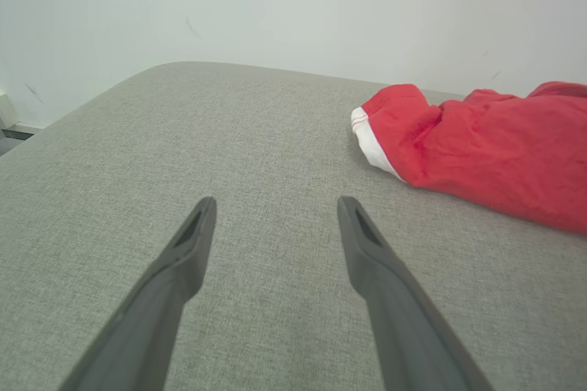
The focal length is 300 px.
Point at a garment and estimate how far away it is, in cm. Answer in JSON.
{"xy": [556, 155], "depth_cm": 20.4}
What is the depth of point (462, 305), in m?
0.177
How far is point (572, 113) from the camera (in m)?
0.205
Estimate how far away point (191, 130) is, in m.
0.301
